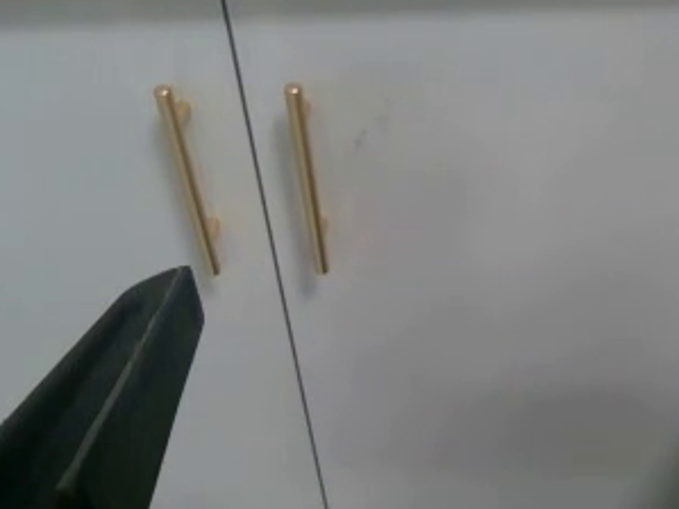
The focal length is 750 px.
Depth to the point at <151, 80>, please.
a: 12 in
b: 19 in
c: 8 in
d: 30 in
b
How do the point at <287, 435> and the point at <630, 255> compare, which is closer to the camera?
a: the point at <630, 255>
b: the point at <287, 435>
a
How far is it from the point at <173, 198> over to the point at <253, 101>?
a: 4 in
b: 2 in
a
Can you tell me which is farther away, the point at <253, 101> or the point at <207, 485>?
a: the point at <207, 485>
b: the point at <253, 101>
a
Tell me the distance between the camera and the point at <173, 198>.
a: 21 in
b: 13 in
a
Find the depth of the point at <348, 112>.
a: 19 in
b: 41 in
a
